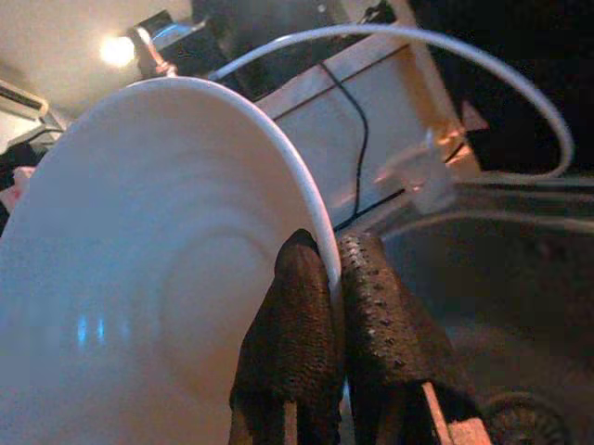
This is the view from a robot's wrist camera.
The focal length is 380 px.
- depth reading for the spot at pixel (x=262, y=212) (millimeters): 136
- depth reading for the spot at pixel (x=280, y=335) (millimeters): 63
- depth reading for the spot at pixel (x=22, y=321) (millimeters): 146
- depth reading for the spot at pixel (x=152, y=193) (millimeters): 153
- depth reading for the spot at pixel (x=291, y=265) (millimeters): 75
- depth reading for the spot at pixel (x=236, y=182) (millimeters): 137
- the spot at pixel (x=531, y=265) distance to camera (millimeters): 371
